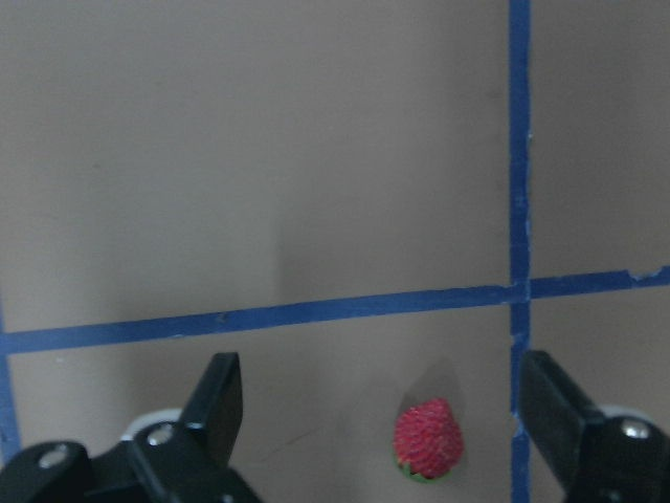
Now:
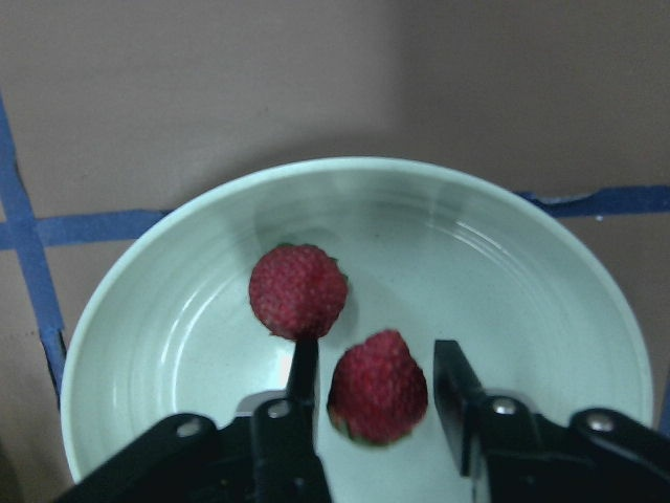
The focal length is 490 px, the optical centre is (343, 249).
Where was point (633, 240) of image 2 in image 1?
out of view
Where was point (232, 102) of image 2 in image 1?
out of view
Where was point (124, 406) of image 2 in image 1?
out of view
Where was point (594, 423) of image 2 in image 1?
on the gripper
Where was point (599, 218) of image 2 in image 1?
out of view
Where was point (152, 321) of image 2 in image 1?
out of view
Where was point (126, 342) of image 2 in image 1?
out of view
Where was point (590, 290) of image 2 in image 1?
out of view
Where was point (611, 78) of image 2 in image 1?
out of view
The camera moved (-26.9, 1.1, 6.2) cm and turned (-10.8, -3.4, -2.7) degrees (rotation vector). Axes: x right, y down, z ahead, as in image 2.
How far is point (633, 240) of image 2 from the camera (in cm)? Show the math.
In image 1: out of view, so can't triangulate
Estimated depth ≈ 16.9 cm
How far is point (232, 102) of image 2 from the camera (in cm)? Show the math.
In image 1: out of view, so can't triangulate
Estimated depth ≈ 15.3 cm
